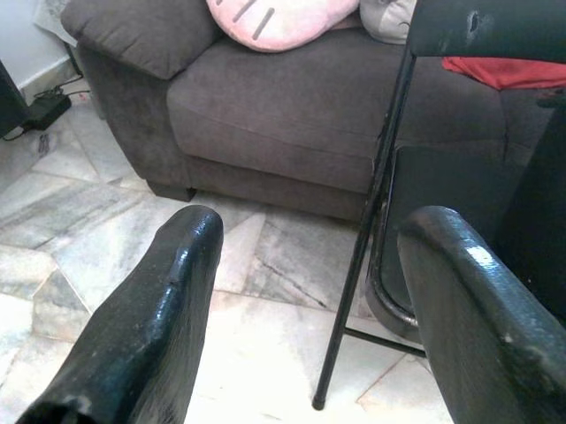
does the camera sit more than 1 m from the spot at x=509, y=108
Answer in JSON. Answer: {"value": false}
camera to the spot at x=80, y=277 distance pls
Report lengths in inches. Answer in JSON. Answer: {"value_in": 34.7}
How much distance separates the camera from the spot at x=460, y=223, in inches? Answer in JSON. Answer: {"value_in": 3.4}
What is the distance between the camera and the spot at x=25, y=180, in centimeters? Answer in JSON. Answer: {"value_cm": 111.2}
